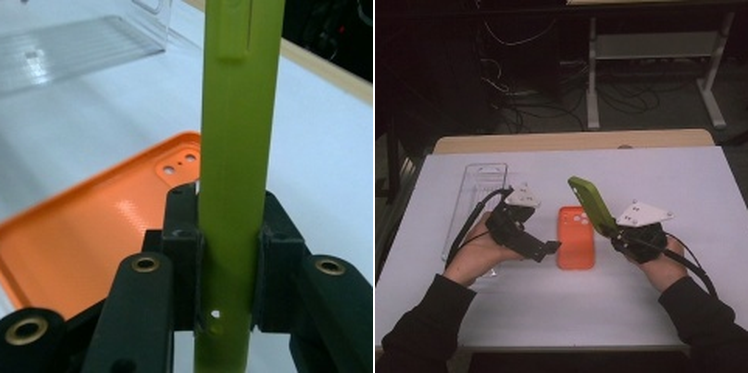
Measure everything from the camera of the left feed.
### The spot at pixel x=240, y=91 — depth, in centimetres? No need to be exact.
7 centimetres

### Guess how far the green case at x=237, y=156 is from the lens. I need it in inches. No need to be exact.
3 inches

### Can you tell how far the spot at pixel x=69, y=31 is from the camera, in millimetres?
349 millimetres

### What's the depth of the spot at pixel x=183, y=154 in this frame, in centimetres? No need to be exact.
24 centimetres

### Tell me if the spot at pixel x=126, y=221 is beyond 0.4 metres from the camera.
No

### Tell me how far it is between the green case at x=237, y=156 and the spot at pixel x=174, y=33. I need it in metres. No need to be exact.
0.35 metres

